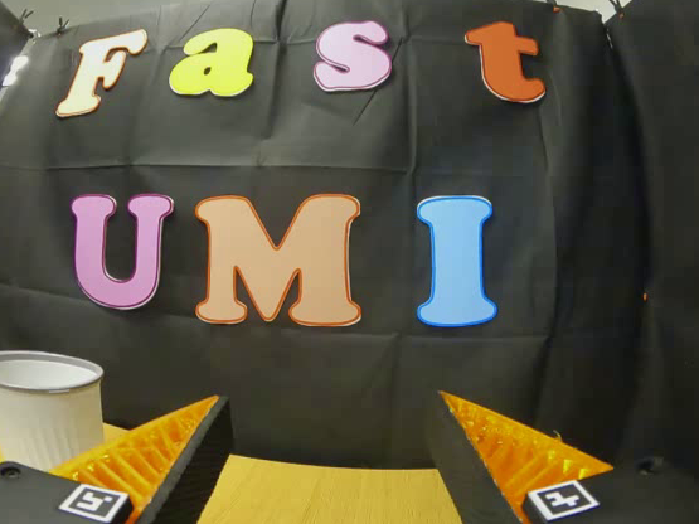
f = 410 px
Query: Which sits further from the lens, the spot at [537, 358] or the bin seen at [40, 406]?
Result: The spot at [537, 358].
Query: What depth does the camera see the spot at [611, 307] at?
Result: Roughly 83.3 cm.
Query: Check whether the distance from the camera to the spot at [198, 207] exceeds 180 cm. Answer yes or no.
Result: No.
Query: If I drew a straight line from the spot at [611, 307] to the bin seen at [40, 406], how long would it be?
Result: Roughly 109.7 cm.
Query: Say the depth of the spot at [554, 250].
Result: Roughly 82.9 cm.
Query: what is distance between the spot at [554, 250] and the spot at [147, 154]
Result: Roughly 97.0 cm.
